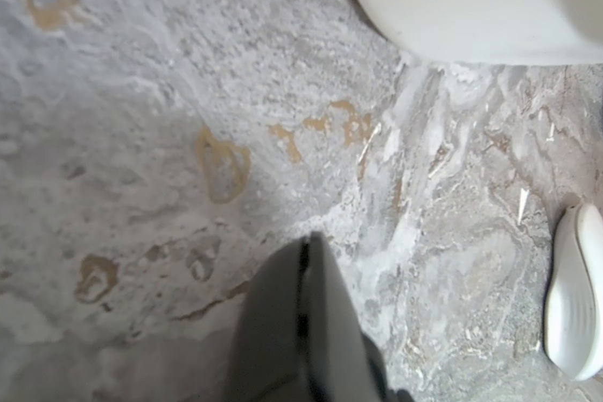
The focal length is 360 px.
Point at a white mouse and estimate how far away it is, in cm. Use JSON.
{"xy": [584, 314], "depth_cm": 21.4}
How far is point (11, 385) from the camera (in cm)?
6.3
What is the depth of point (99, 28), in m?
0.07
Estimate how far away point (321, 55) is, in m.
0.10
